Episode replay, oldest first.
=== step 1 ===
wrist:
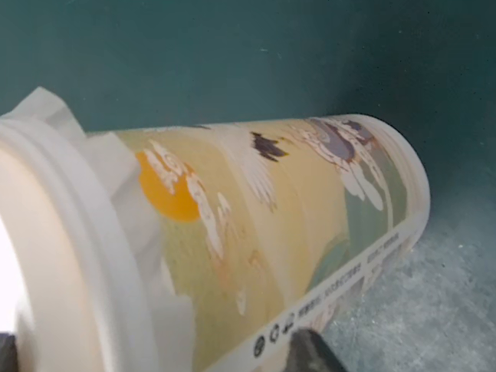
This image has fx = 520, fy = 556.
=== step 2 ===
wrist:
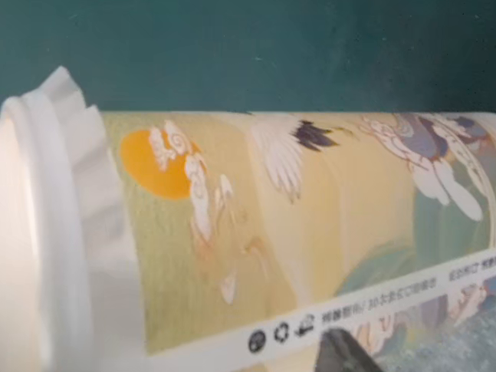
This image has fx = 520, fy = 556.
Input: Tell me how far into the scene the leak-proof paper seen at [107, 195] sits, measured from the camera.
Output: 9.2 centimetres
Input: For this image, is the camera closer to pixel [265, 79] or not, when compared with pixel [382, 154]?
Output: nope
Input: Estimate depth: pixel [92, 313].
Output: 8.8 centimetres
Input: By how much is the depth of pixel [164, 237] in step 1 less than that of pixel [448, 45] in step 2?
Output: 12.5 centimetres
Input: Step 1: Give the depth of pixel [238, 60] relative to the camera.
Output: 27.5 centimetres
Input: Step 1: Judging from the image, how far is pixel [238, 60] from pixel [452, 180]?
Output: 11.2 centimetres
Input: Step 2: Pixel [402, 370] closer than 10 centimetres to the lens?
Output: nope
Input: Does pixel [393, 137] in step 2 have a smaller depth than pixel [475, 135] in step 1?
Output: yep
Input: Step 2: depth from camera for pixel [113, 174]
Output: 9.4 centimetres
